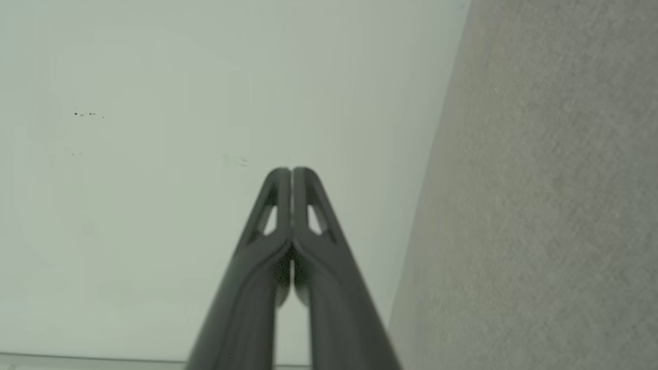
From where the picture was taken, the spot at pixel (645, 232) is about 0.173 m away.
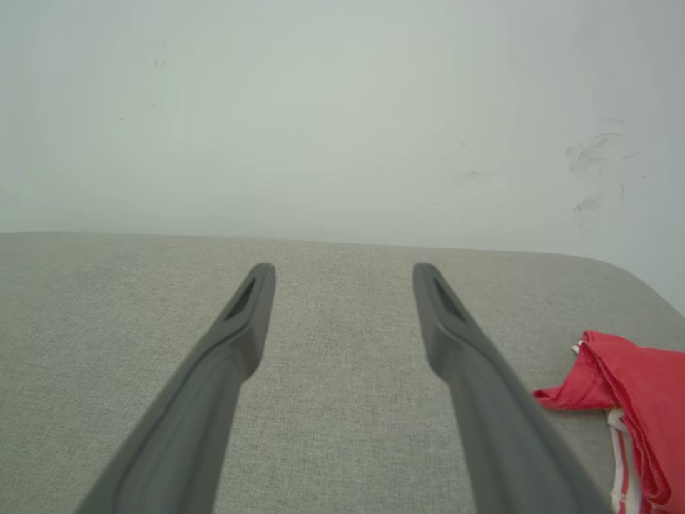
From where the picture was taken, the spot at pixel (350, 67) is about 0.551 m away.
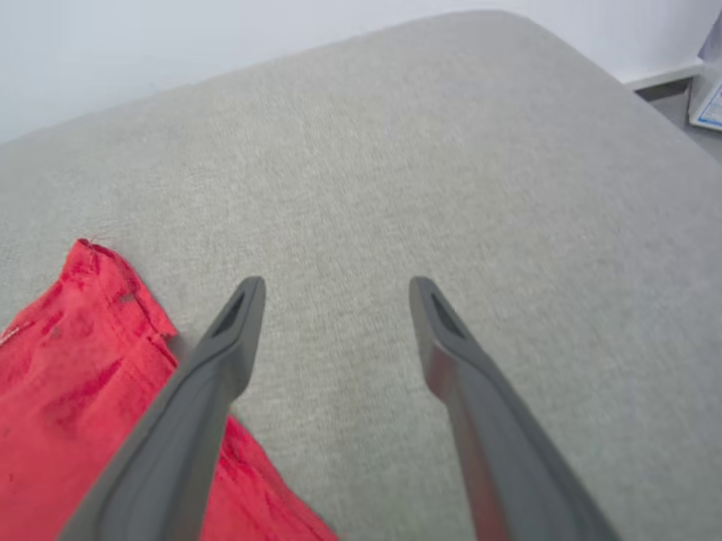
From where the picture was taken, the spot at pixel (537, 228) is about 0.215 m away.
